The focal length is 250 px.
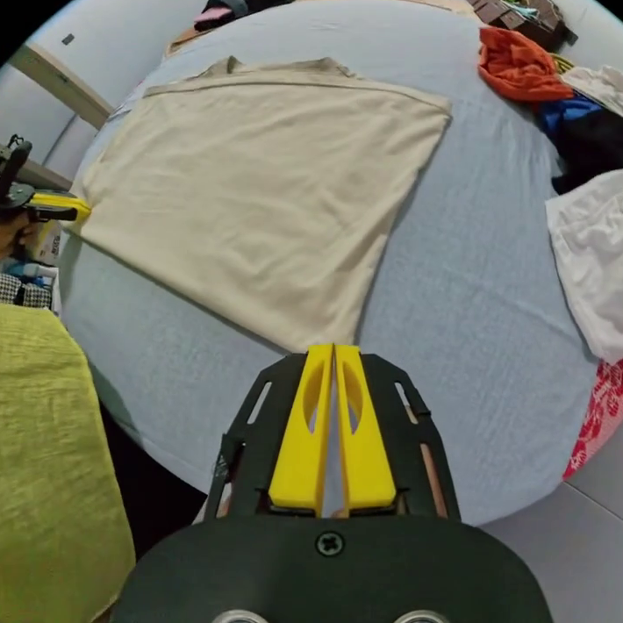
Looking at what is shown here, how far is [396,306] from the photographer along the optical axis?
0.31 m

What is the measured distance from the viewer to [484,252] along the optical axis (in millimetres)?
301

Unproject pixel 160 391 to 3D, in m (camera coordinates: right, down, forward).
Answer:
(-0.253, 0.120, 0.350)

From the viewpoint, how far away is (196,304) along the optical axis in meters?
0.36

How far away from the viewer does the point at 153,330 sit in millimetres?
368

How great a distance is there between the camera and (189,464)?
1.070 feet

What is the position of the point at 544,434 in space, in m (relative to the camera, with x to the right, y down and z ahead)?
(0.364, 0.174, 0.237)

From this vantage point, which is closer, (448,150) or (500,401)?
(500,401)

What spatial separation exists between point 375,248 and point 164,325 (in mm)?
340

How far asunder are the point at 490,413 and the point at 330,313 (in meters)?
0.27

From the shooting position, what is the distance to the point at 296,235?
335 millimetres

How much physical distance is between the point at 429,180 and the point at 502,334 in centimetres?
25.5

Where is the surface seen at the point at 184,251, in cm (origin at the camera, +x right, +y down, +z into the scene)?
(-20.2, -10.1, 36.8)

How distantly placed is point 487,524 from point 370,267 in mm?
450

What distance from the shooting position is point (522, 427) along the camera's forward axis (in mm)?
248

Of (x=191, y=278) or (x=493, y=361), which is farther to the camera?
(x=191, y=278)

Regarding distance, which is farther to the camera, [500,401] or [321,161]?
[321,161]

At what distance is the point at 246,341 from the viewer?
1.103 feet

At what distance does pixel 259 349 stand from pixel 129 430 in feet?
1.04

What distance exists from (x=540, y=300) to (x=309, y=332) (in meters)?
0.35

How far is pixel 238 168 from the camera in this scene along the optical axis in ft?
1.25
